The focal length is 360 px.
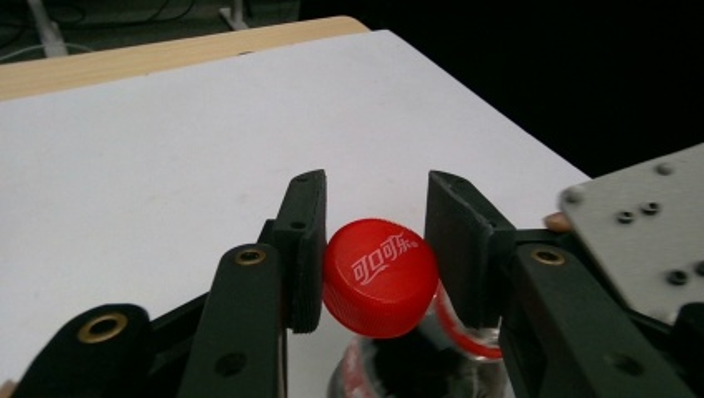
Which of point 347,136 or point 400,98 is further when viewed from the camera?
point 400,98

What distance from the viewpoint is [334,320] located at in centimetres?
28.1

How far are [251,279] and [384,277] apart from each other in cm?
3.7

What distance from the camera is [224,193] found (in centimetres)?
33.3

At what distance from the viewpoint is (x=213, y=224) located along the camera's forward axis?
0.310 meters

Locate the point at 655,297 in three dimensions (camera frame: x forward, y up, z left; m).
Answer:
(0.107, -0.030, -0.091)

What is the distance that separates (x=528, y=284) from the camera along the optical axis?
0.222 ft

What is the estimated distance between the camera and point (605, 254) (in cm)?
11.7

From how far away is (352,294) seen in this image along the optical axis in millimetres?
89

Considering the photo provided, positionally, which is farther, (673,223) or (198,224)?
(198,224)

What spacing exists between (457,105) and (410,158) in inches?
5.68

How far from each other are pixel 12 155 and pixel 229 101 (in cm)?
19.9

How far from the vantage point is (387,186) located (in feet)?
1.247

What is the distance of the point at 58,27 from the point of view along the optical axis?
1410 millimetres

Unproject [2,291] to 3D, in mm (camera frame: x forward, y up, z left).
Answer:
(246, -63, 240)

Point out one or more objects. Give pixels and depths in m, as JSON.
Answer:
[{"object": "red cap", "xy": [379, 276], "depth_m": 0.092}]

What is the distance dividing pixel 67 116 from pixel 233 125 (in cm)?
15.5

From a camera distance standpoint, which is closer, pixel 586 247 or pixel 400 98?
pixel 586 247
